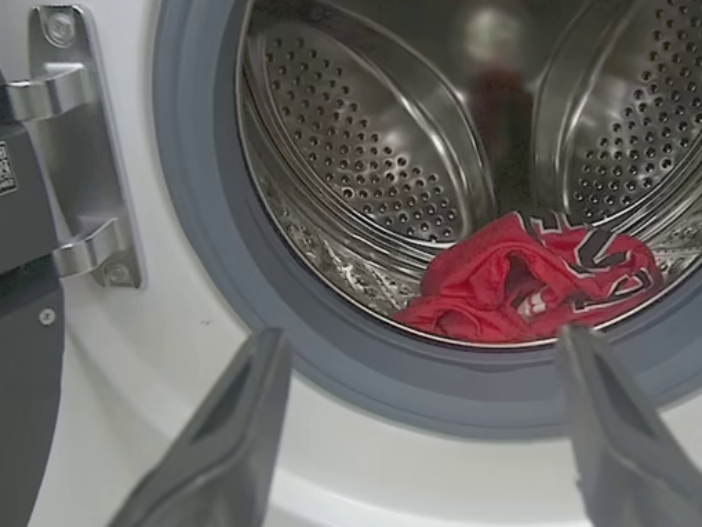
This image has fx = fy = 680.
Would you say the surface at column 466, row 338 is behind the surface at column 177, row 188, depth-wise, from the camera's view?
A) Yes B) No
A
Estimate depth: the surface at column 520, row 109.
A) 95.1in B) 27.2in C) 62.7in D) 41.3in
B
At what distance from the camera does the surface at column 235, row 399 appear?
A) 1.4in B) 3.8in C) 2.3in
B
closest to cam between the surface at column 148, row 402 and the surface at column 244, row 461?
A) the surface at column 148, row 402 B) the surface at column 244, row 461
B
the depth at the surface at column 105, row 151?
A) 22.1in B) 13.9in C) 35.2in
B
